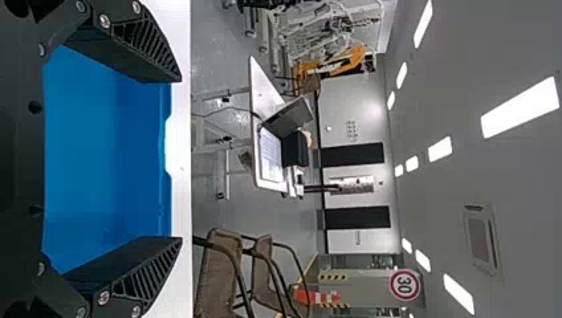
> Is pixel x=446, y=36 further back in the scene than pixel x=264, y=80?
yes
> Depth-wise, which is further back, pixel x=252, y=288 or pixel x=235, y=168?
pixel x=235, y=168
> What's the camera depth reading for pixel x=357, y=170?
around 8.47 m
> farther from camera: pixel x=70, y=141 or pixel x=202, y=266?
pixel x=202, y=266
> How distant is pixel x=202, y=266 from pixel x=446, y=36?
around 4.79 m
